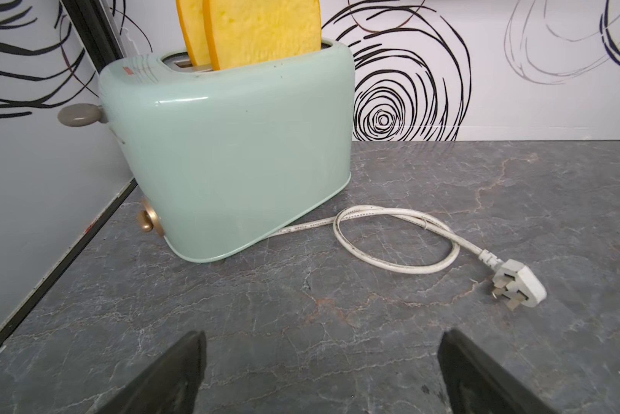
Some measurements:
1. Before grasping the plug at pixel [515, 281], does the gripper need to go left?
no
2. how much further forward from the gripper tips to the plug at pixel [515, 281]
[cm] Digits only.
10.5
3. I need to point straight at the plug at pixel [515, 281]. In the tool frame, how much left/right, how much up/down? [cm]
right 17.0, down 7.6
